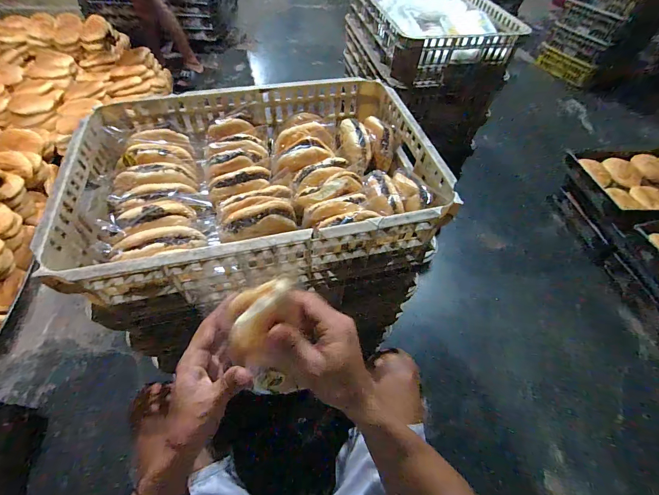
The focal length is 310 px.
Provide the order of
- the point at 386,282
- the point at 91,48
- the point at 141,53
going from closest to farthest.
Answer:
the point at 386,282
the point at 141,53
the point at 91,48

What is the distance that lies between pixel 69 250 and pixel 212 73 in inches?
86.74

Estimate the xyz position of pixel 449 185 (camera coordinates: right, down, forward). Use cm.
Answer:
(19.3, -10.0, 50.1)

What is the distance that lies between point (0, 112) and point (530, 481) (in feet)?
7.606

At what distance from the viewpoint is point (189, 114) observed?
2.168 feet

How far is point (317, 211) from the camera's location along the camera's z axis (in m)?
0.532

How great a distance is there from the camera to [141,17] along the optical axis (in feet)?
6.855

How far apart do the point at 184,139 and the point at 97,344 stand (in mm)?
782

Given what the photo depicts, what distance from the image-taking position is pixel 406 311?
50.06 inches

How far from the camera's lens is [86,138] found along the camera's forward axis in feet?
1.892

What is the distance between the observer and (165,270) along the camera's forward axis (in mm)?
424

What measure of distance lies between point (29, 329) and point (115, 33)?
6.775ft

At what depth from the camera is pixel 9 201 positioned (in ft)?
3.552

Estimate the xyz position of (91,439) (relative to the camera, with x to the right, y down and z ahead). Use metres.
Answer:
(-0.675, 0.546, 0.883)

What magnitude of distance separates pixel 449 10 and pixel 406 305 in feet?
3.515

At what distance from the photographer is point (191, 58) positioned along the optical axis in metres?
2.174

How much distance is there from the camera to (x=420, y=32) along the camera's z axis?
1.016 metres

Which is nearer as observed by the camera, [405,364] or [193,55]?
[405,364]

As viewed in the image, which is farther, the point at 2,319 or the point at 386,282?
the point at 2,319

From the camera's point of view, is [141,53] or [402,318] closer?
[402,318]

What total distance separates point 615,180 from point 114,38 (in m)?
2.996

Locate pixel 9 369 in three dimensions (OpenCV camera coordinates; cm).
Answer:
(-97.6, 37.0, 94.9)

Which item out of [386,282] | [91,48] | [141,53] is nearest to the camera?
[386,282]
